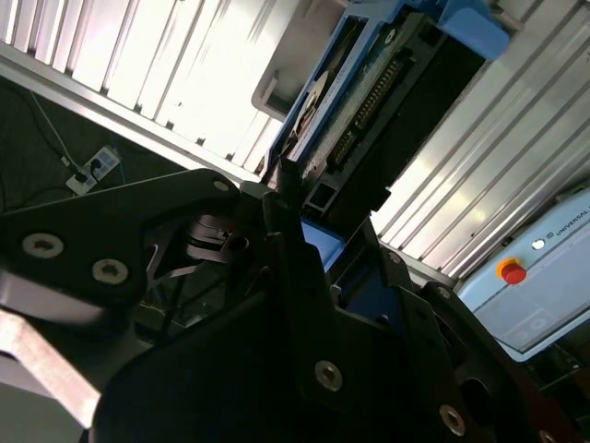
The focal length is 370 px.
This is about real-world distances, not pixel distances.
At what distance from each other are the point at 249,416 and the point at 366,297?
6.7cm

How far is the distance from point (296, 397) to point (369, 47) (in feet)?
0.405

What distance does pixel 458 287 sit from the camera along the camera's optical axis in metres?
0.547

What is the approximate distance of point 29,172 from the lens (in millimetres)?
1331

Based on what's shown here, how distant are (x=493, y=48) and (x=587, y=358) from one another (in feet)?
7.758

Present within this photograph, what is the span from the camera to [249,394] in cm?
6.5

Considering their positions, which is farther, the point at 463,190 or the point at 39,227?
the point at 463,190

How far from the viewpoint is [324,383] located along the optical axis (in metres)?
0.066

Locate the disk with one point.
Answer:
[316,90]

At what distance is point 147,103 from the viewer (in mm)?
423

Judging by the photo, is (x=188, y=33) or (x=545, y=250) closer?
(x=188, y=33)

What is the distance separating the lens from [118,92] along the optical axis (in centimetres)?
41.5

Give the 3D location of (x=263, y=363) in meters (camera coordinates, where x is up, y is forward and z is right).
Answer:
(-0.028, 0.071, -0.006)

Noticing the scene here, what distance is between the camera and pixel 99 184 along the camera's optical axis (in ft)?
4.423

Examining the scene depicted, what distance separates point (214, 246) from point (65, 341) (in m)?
0.051

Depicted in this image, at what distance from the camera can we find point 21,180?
1348 mm

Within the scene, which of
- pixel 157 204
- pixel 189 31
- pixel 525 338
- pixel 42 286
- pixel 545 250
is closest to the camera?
pixel 42 286

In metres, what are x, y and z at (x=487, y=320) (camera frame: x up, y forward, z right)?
(-0.160, 0.568, 0.303)
